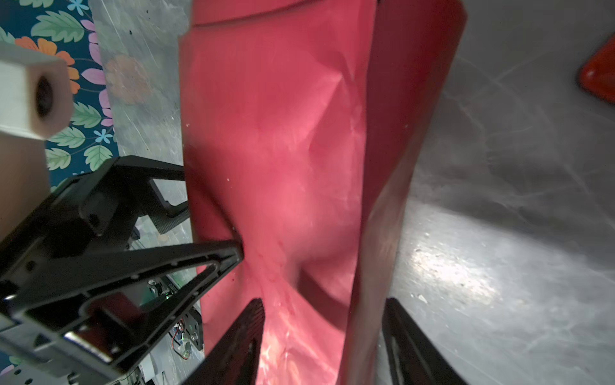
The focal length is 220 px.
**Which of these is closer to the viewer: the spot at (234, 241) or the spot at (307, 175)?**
The spot at (307, 175)

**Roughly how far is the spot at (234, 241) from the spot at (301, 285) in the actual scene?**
49 mm

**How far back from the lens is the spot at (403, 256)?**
147 mm

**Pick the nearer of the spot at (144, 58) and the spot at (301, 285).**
The spot at (301, 285)

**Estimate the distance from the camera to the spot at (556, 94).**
92 mm

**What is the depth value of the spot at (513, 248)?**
112 mm

